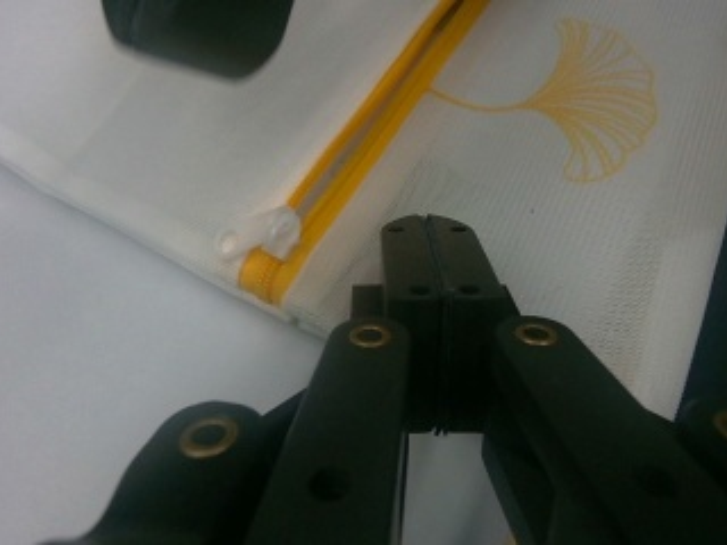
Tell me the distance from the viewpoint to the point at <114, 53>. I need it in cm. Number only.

16.4

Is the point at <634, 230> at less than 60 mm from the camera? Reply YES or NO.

NO

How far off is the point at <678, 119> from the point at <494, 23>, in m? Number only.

0.062

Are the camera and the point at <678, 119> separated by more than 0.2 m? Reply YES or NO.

NO

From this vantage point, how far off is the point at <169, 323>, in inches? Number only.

4.8

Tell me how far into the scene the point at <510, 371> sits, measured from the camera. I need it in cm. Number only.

5.9

